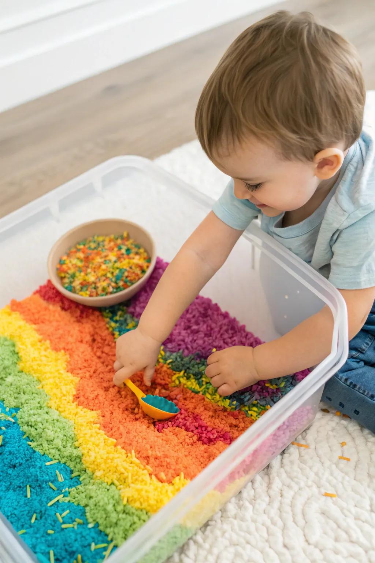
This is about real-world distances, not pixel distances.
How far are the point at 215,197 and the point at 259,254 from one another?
0.27m

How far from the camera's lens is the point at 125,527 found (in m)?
0.68

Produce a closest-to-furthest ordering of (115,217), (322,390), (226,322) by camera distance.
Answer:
(322,390) → (226,322) → (115,217)

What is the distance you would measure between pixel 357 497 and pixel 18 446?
1.55 feet

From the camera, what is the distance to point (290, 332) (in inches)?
31.9

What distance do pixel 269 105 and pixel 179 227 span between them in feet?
1.85

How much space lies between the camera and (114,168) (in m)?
1.12

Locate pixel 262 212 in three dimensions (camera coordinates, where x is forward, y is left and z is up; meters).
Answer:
(0.80, -0.11, 0.10)

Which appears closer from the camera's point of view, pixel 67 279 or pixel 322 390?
pixel 322 390

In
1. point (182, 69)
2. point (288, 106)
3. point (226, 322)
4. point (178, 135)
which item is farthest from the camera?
point (182, 69)

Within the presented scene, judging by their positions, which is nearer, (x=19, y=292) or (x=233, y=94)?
(x=233, y=94)

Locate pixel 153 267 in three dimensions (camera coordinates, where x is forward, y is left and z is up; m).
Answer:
(1.05, 0.06, 0.03)

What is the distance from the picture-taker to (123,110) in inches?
63.9

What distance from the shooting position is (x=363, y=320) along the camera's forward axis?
0.81 m

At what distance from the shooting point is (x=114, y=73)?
1.78 m

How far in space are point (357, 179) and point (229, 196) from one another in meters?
0.20

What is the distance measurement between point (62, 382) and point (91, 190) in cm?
41

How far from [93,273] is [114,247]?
8 centimetres

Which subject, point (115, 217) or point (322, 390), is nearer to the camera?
point (322, 390)

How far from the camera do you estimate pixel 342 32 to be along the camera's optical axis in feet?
6.01

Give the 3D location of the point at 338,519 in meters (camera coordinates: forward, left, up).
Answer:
(0.75, -0.20, -0.32)

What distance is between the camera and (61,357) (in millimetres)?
927

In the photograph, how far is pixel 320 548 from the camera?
729 millimetres
